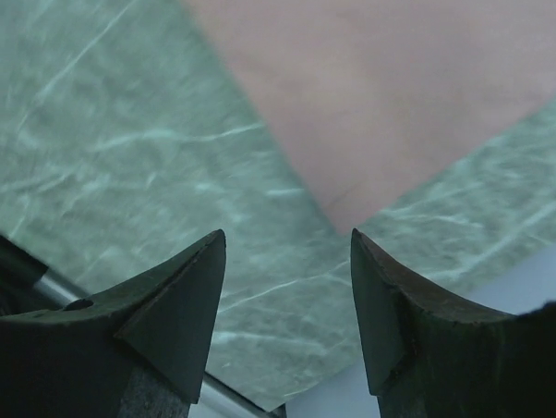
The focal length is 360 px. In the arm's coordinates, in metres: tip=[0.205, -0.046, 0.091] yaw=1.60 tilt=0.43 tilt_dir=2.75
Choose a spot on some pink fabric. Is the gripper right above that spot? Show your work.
Pink fabric: at (379, 76)
Going straight down, the gripper lands at: (266, 162)
Gap right in the picture ≈ 0.067 m
Gap up in the picture ≈ 0.048 m
Picture right, in the arm's axes = (cos(yaw), sin(yaw)) = (cos(1.60), sin(1.60)) = (-0.029, 1.000)
Picture up, in the arm's axes = (-sin(yaw), cos(yaw)) = (-1.000, -0.029)
Move = gap right × picture right + gap up × picture up = 0.067 × (-0.029, 1.000) + 0.048 × (-1.000, -0.029) = (-0.050, 0.066) m
Goal = tip + move = (0.205, -0.046) + (-0.050, 0.066) = (0.155, 0.020) m
Length of the move = √((-0.050)² + 0.066²) = 0.083 m
Lined up (within 0.02 m)? 0.083 ≥ 0.02, so no
